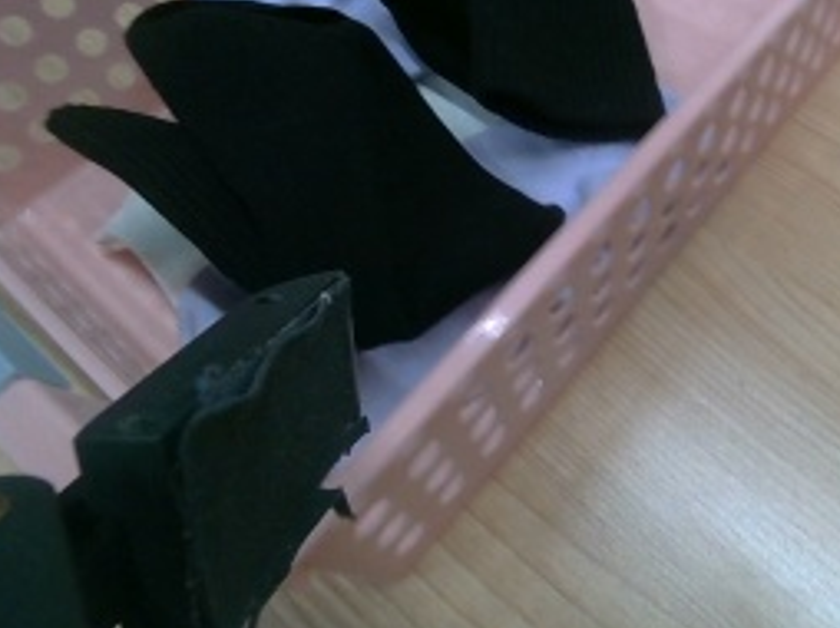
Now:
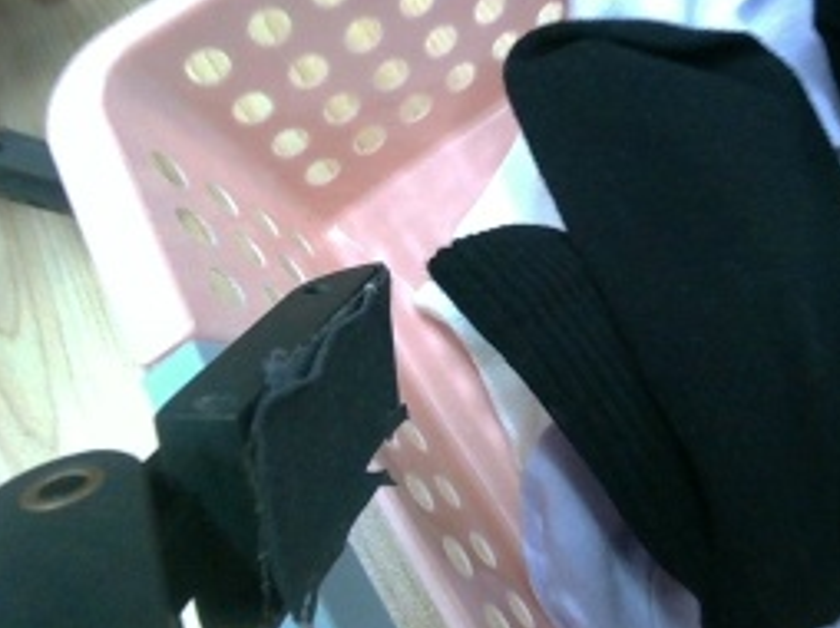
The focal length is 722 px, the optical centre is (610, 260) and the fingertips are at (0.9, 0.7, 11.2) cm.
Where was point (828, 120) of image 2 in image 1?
[403, 60]
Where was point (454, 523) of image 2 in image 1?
[104, 338]
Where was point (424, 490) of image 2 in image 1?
[82, 321]
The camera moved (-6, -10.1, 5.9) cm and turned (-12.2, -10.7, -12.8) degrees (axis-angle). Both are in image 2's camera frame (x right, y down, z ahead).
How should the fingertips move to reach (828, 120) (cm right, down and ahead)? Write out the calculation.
Same point in image 1: (403, 60)
Lens distortion: small
Without the rotation = (403, 60) rotated by (12.2, 10.7, 12.8) degrees = (600, -138)
Shift in y = -138 − 120 = -258 px
Pixels from centre = -138 − 260 = -398 px
Depth = (focal length × move down − pixels from centre × move ahead) ÷ shift = (722 × (-10.1) − (-398) × 5.9) ÷ (-258) = (-7292.2 − (-2348.2)) ÷ (-258) = -4944 ÷ (-258) = 19.2 cm
Right of the camera = (x − centre x) × depth ÷ focal length = (828 − 610) × 19.2 ÷ 722 = 5.8 cm
Down from the camera = (y − centre y) × depth ÷ focal length = (120 − 260) × 19.2 ÷ 722 = -3.7 cm
From the fingertips = (right, down, depth) − fingertips = (5.8, -3.7, 19.2) − (0.9, 0.7, 11.2) = (4.9, -4.4, 8.0) cm
Would the fingertips close on that exact spot? no
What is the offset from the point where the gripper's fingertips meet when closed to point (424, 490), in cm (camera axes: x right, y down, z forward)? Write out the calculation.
Same point in image 1: (82, 321)
Lens distortion: small
Without the rotation = (82, 321) rotated by (12.2, 10.7, 12.8) degrees = (273, 75)
Shift in y = 75 − 490 = -415 px
Pixels from centre = 75 − 260 = -185 px
Depth = (focal length × move down − pixels from centre × move ahead) ÷ shift = (722 × (-10.1) − (-185) × 5.9) ÷ (-415) = (-7292.2 − (-1091.5)) ÷ (-415) = -6200.7 ÷ (-415) = 14.9 cm
Right of the camera = (x − centre x) × depth ÷ focal length = (424 − 610) × 14.9 ÷ 722 = -3.8 cm
Down from the camera = (y − centre y) × depth ÷ focal length = (490 − 260) × 14.9 ÷ 722 = 4.7 cm
From the fingertips = (right, down, depth) − fingertips = (-3.8, 4.7, 14.9) − (0.9, 0.7, 11.2) = (-4.7, 4.0, 3.7) cm
Would the fingertips close on that exact spot? no
